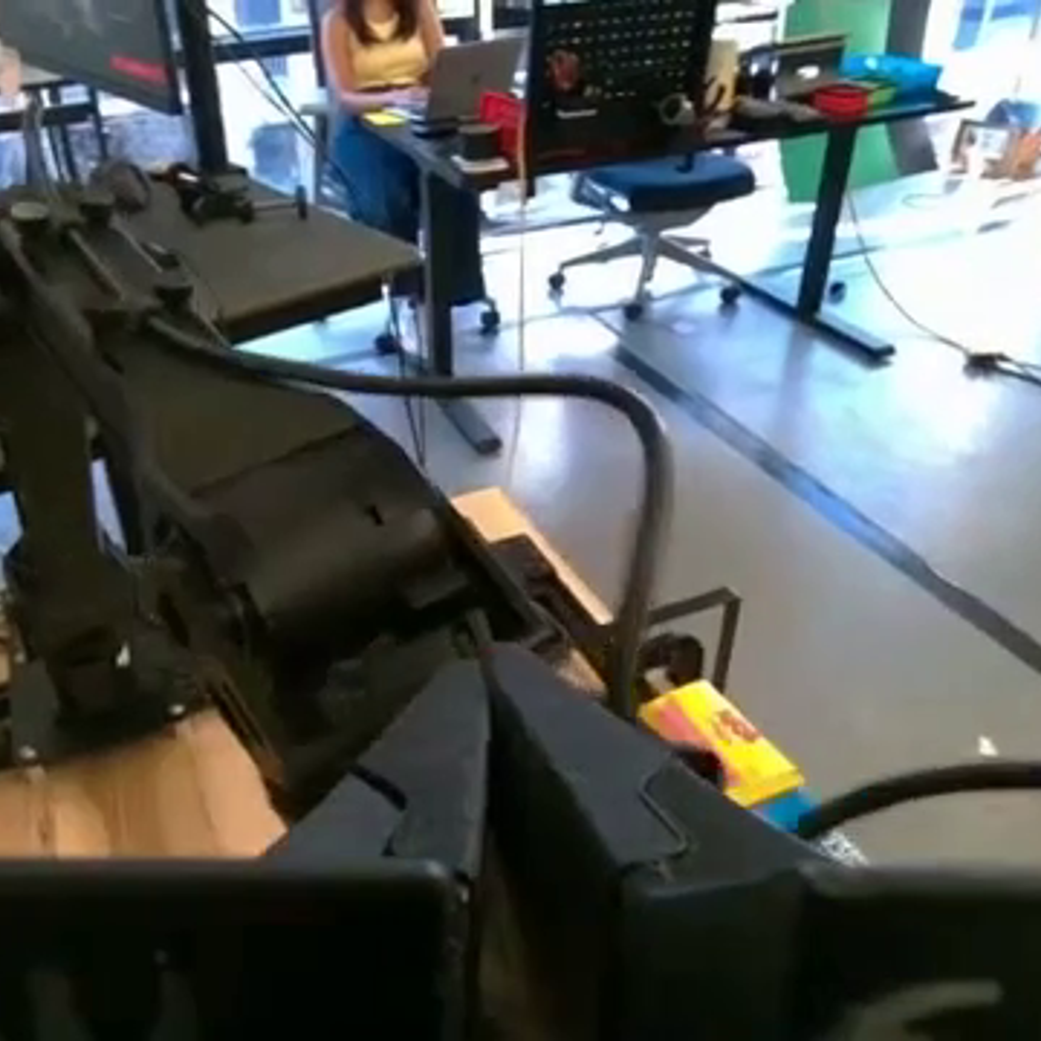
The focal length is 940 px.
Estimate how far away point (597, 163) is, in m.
2.293
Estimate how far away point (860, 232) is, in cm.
403.1
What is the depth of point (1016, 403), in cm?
282.9
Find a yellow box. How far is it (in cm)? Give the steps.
Pixel: (692, 718)
Edges: (667, 694), (776, 797)
Apparent size = √((776 - 667)² + (797 - 694)²) = 150 px
Actual size ≈ 7.0 cm
Distance = focal length · actual size / apparent size = 940 · 7.0 / 150 = 43.9 cm
